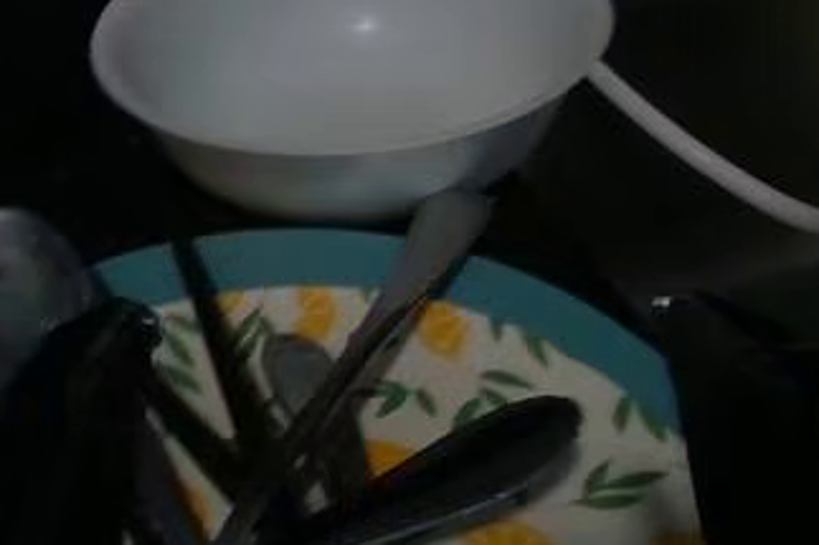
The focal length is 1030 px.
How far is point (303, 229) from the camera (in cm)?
28.6
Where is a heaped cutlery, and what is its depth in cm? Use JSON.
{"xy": [328, 513], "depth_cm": 20.0}
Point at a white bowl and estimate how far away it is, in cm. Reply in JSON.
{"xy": [353, 57], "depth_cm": 37.6}
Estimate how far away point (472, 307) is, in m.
0.26
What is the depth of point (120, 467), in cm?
9.4
